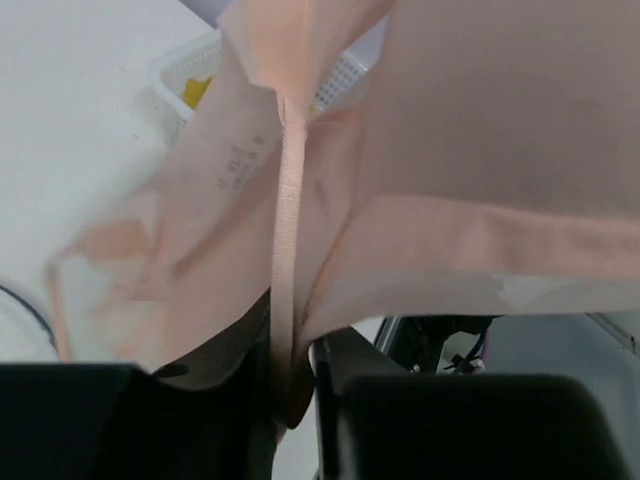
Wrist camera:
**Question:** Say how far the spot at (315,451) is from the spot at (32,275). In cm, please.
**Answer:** roughly 33.0 centimetres

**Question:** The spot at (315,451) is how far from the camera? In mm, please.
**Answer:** 426 millimetres, roughly.

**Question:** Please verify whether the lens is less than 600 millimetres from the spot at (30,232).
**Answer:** yes

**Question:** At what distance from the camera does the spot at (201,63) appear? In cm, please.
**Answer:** It's roughly 51.7 centimetres from the lens.

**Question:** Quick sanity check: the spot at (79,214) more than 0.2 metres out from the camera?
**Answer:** yes

